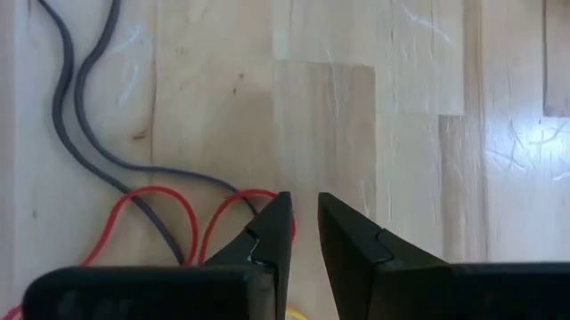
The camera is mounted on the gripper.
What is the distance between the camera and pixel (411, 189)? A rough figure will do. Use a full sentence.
The estimated depth of pixel (411, 189) from the camera is 12 centimetres.

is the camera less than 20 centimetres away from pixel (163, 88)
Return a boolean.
true

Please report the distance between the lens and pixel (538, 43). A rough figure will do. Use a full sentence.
From the lens, pixel (538, 43) is about 14 centimetres away.

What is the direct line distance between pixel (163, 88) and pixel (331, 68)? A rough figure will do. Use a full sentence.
Going straight from pixel (163, 88) to pixel (331, 68) covers 7 centimetres.

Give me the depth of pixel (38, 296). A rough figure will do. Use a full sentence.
In camera coordinates, pixel (38, 296) has a depth of 3 centimetres.

